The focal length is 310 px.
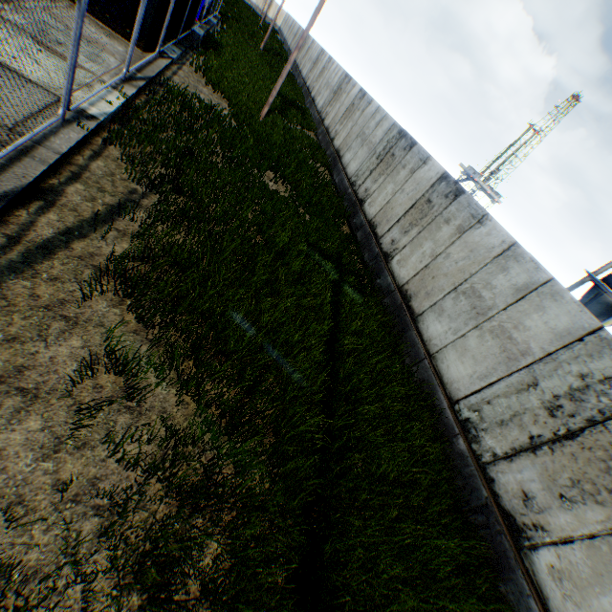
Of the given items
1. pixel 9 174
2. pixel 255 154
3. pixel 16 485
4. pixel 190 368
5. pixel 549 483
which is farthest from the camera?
pixel 255 154

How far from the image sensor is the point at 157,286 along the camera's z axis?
451 centimetres

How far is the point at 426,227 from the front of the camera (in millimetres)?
9008

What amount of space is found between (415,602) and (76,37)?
9.57 m

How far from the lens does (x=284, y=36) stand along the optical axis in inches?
2060

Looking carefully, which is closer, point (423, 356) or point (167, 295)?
point (167, 295)

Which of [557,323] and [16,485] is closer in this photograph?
[16,485]

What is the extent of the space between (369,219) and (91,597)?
11511 mm

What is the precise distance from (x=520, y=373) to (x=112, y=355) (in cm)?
670

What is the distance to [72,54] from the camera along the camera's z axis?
501 cm

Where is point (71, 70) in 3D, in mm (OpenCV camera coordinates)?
(-3959, -3975, 5160)

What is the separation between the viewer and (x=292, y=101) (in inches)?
800

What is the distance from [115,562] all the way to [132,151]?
7.40 m

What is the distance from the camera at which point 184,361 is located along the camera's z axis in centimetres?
425

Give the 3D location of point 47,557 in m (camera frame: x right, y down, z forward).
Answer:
(-2.15, 2.09, 2.54)

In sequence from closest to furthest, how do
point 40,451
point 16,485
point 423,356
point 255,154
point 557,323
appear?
point 16,485 → point 40,451 → point 557,323 → point 423,356 → point 255,154

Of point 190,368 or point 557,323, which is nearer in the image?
point 190,368

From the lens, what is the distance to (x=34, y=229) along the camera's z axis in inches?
169

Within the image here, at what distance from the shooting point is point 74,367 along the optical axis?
11.5 ft

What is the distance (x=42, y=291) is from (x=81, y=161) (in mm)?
3236

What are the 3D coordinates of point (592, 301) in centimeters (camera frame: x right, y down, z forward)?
(1866, -28, 1994)

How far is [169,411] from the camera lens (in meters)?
3.85

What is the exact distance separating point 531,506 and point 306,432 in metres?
4.02
